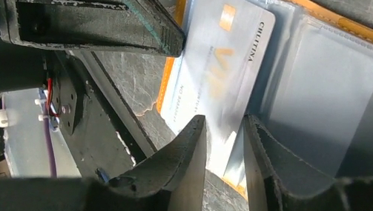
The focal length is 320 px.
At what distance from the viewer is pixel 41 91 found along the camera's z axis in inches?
18.93

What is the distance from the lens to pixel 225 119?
6.17 inches

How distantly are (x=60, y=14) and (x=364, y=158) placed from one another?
0.157 meters

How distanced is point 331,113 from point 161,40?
0.313 feet

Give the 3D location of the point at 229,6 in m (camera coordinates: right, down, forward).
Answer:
(0.020, -0.045, 0.143)

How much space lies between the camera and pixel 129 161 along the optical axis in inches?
11.05

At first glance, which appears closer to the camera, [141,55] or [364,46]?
[364,46]

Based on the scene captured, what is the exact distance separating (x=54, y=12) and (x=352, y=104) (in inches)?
5.87

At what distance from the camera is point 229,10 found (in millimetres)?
143

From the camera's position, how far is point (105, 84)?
0.313 m

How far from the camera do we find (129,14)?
0.166 metres

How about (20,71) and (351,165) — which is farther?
(20,71)

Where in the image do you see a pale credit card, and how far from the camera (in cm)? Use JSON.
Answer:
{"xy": [226, 64], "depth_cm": 15.0}

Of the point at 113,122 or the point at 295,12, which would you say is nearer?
the point at 295,12

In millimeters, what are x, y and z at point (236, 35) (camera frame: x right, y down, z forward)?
(23, -32, 141)

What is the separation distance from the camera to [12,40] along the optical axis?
168 millimetres

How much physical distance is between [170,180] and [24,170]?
701mm

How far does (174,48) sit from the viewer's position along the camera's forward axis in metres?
0.172
